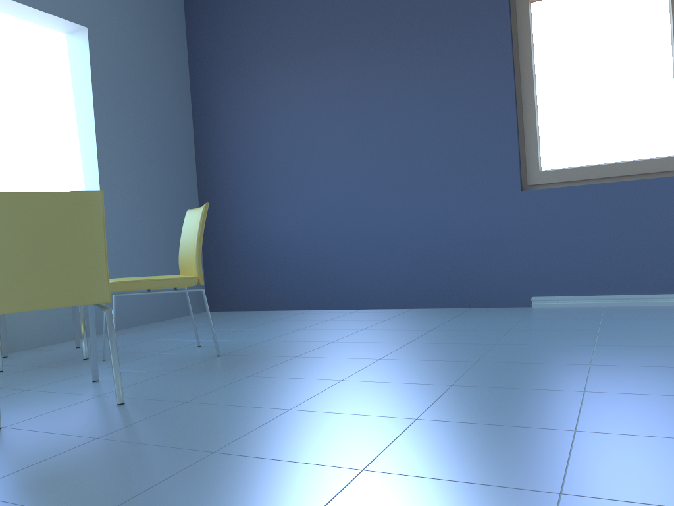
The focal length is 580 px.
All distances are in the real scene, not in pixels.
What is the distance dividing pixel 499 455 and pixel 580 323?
183 cm

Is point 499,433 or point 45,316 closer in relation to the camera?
point 499,433

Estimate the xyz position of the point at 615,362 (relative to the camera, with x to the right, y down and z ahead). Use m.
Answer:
(0.95, 0.38, 2.00)

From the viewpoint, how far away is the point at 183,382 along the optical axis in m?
2.17

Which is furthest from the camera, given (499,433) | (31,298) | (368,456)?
(31,298)

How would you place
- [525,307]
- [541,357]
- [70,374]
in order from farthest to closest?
1. [525,307]
2. [70,374]
3. [541,357]

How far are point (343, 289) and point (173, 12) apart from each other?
253 cm

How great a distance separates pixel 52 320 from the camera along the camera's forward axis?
3.43m

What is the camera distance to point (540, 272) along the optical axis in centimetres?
355

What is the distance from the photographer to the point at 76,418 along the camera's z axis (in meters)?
1.77

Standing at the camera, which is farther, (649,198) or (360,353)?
(649,198)

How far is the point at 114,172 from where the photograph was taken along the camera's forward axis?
3905mm

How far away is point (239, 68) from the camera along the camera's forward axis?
4.44m

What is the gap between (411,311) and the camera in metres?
3.76

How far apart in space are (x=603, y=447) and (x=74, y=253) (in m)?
1.59

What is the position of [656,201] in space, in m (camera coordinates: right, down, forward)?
(1.78, -0.28, 3.26)

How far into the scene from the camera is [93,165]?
3.80 metres

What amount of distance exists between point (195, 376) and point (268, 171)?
2372mm

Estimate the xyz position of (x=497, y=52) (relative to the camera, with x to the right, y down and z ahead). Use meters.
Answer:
(0.99, -1.23, 3.59)

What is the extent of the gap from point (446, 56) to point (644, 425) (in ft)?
9.49

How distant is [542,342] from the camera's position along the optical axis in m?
2.45

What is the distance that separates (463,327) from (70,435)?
1.97 meters
